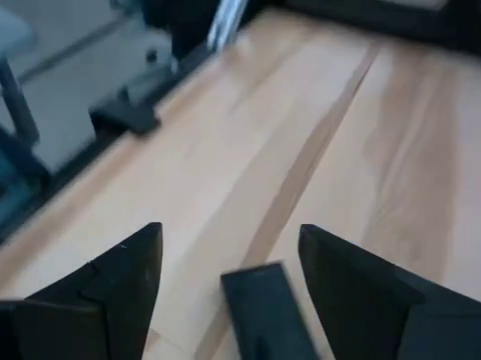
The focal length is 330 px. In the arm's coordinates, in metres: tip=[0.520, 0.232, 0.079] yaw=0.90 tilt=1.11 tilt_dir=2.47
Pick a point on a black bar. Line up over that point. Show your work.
Black bar: at (266, 310)
Where the gripper would land: (221, 322)
Error right in the image ≈ 0.021 m
Error up in the image ≈ 0.000 m
Image right, in the arm's axes = (cos(yaw), sin(yaw)) = (cos(0.90), sin(0.90)) = (0.622, 0.783)
Image up, in the arm's axes = (-sin(yaw), cos(yaw)) = (-0.783, 0.622)
Move = error right * image right + error up * image up = 0.021 * (0.622, 0.783) + 0.000 * (-0.783, 0.622) = (0.013, 0.016) m
Goal = tip + move = (0.520, 0.232) + (0.013, 0.016) = (0.533, 0.248) m
Length of the move = sqrt(0.013^2 + 0.016^2) = 0.021 m
Lined up to begin with (within 0.02 m)? 0.021 >= 0.02, so no
